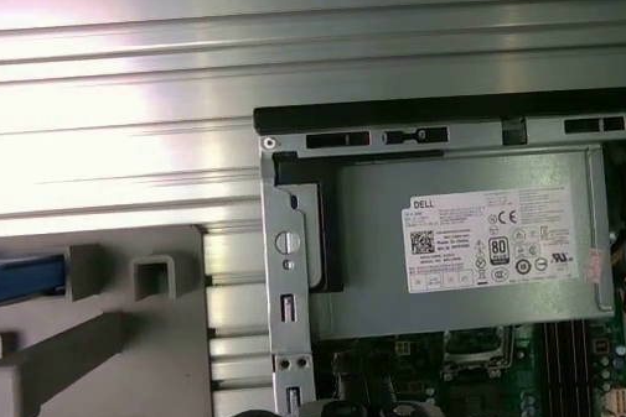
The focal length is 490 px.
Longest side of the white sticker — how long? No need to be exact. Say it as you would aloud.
Eight centimetres

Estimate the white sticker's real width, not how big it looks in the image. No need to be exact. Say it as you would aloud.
Four centimetres

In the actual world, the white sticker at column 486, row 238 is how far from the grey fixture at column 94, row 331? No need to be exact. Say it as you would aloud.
Twenty-six centimetres

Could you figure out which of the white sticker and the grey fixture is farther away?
The grey fixture

